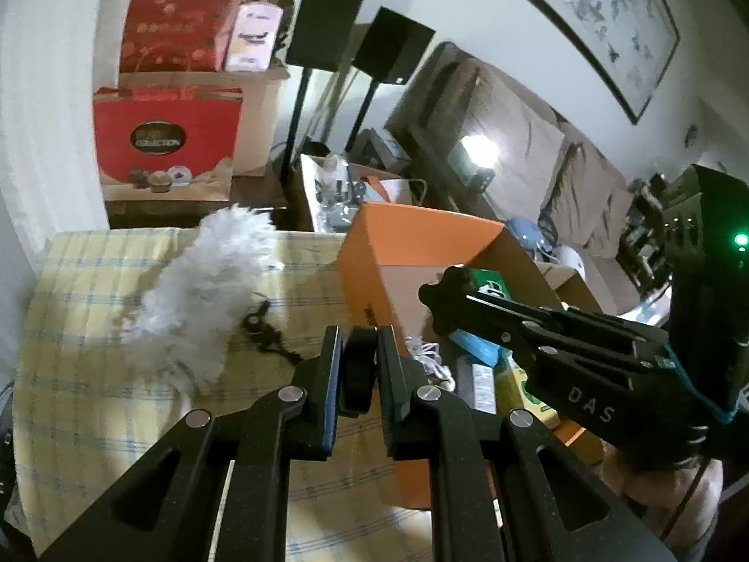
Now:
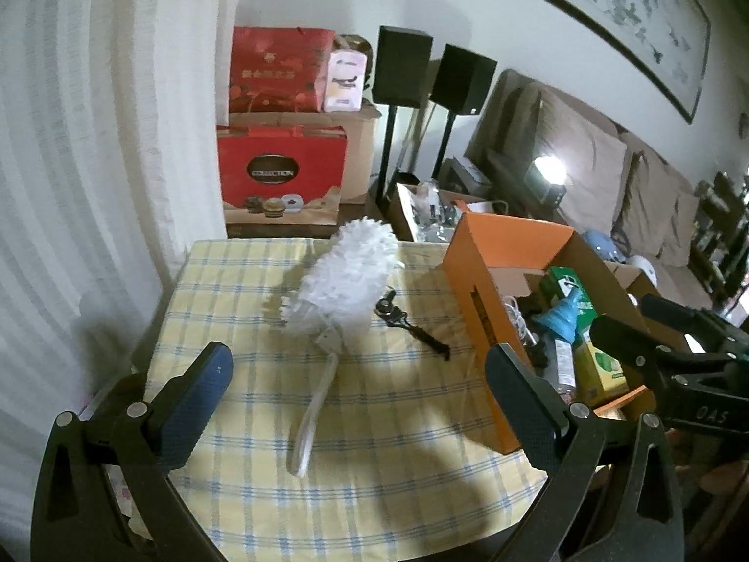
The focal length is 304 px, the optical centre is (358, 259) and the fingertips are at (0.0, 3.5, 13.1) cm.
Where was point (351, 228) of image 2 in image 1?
[214, 220]
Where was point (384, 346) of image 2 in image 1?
[252, 378]
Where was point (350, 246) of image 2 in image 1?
[207, 247]
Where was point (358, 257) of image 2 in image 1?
[216, 263]
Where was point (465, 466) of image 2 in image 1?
[357, 525]
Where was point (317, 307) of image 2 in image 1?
[156, 337]
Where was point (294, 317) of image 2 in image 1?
[134, 347]
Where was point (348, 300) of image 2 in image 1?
[196, 326]
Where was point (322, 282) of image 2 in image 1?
[164, 304]
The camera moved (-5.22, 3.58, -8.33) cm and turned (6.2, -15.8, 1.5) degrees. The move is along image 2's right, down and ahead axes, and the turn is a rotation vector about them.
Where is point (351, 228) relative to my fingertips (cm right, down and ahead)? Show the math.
In image 1: (214, 220)
Lens distortion: too large to triangulate
Depth: about 37.7 cm
Right of the camera: about -0.9 cm
Down from the camera: about -4.0 cm
From the fingertips = (right, down, depth) - fingertips = (-0.9, -4.0, 37.7) - (0.0, 3.5, 13.1) = (-0.9, -7.5, 24.6) cm
If I closed now, would that point be between the fingertips? no
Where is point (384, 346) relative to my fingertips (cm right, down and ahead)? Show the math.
In image 1: (252, 378)
Lens distortion: too large to triangulate
Depth: about 32.5 cm
Right of the camera: about 2.9 cm
Down from the camera: about 9.6 cm
From the fingertips = (right, down, depth) - fingertips = (2.9, 9.6, 32.5) - (0.0, 3.5, 13.1) = (2.9, 6.1, 19.4) cm
If I closed now, would that point be between the fingertips? no
